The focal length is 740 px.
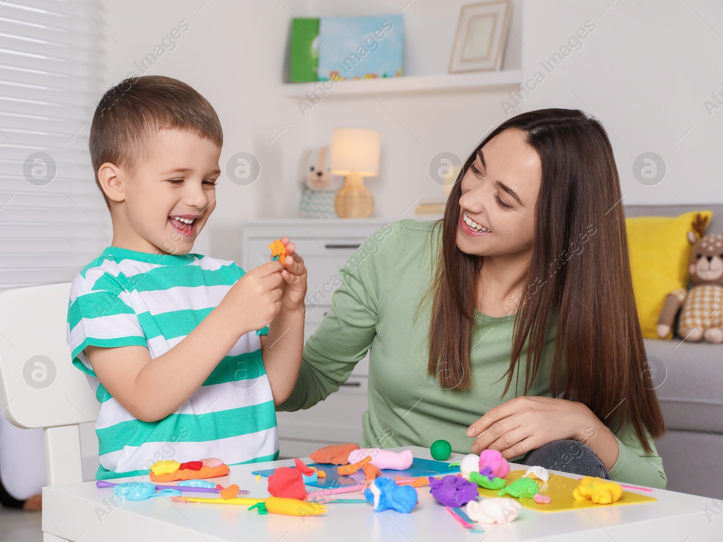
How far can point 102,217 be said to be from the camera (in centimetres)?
258

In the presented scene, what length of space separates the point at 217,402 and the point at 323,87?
9.29 feet

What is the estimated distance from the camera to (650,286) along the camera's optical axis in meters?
2.42

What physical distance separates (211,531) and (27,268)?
2109 millimetres

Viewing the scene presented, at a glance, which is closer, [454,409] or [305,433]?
[454,409]

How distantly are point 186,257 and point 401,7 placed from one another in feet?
9.34

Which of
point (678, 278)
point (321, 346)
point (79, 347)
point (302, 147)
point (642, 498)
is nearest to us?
point (642, 498)

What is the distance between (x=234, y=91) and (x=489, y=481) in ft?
9.10

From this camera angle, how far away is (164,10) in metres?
2.84

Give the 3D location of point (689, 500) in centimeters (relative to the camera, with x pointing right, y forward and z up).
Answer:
(30, 68, -21)

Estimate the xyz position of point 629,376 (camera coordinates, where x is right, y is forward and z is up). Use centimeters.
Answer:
(38, 105, -15)

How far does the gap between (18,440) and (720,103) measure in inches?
104

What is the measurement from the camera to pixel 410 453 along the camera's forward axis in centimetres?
80

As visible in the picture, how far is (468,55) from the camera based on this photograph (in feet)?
10.9

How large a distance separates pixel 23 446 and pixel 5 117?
40.5 inches

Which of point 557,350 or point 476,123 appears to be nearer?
point 557,350

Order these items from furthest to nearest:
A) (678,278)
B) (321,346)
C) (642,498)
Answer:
(678,278) → (321,346) → (642,498)

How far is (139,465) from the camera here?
2.81 feet

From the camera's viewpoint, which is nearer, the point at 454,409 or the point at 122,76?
the point at 454,409

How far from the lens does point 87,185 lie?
8.34 ft

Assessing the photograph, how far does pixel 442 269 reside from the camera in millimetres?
1179

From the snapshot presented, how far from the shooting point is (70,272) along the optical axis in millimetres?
2517

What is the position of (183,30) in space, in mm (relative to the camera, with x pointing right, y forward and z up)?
(-706, 2909, 954)
